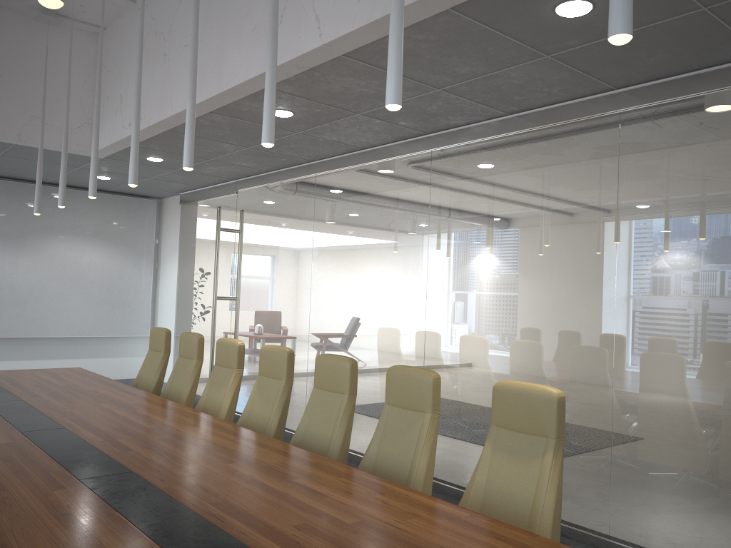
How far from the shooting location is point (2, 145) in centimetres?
769

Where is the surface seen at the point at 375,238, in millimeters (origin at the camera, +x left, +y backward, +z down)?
(-114, -6988, -390)

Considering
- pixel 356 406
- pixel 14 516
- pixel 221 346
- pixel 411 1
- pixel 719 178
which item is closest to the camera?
pixel 14 516

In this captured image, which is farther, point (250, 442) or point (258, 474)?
point (250, 442)

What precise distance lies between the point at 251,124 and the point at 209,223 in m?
4.10

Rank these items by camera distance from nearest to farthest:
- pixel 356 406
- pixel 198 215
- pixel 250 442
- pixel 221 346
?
pixel 250 442, pixel 221 346, pixel 356 406, pixel 198 215

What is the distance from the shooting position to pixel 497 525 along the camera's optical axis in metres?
2.66

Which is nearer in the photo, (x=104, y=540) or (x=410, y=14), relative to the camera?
(x=104, y=540)

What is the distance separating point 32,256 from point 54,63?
12.4 feet

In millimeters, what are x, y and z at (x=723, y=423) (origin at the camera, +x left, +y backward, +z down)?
(-2373, -4197, 991)

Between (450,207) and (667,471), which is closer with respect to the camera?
(667,471)

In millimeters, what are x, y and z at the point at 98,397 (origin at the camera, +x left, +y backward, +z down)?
(2269, -5374, 1045)

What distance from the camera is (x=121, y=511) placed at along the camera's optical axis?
8.67 ft

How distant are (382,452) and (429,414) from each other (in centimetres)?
42

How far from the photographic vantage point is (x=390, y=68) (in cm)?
264

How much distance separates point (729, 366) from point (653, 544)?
4.58ft

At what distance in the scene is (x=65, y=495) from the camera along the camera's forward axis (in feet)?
9.26

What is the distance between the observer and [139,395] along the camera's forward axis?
5528 millimetres

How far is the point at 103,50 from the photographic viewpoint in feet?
25.4

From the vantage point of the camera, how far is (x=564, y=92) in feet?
16.3

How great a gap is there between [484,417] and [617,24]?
4.36 m

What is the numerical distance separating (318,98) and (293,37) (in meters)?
0.92

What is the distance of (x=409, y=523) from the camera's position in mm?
2646
